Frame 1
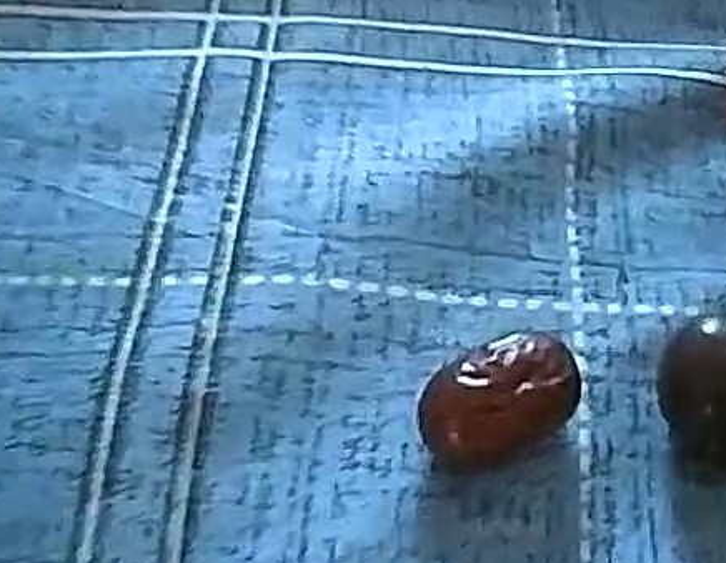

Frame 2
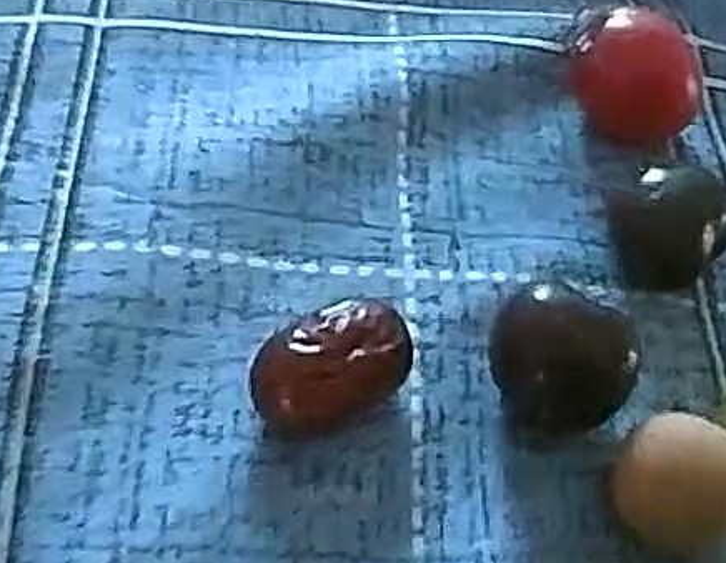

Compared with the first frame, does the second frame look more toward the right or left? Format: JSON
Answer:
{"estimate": "right"}
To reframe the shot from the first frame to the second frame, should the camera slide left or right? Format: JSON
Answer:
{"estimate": "right"}
